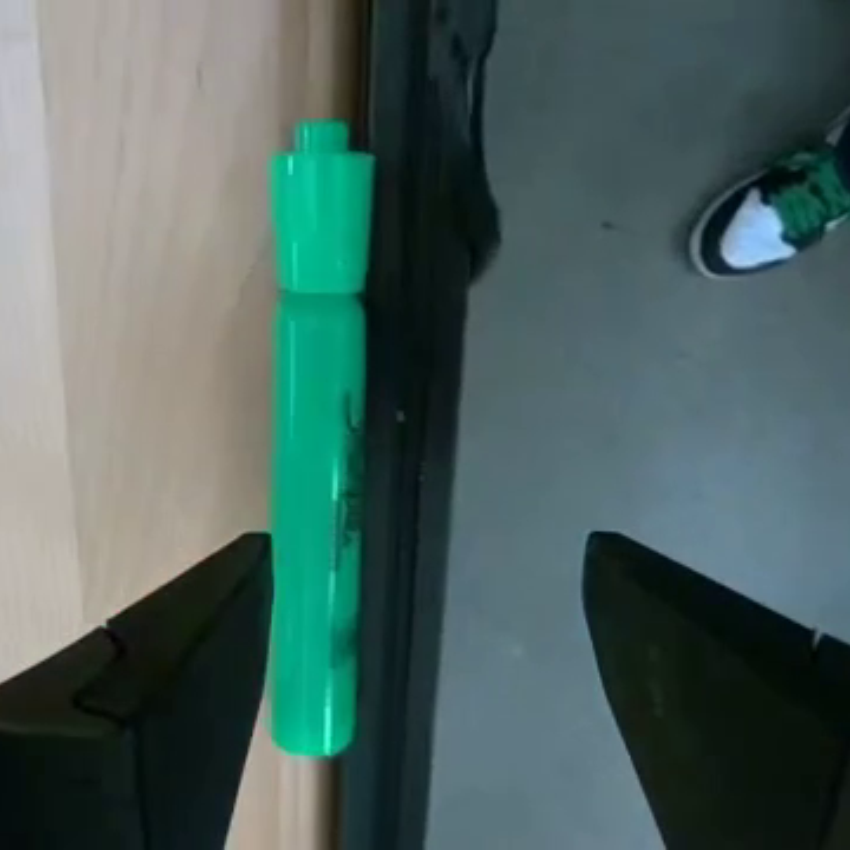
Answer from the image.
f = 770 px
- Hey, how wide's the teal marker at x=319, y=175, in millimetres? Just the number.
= 16
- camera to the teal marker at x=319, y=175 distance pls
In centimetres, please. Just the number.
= 12.6
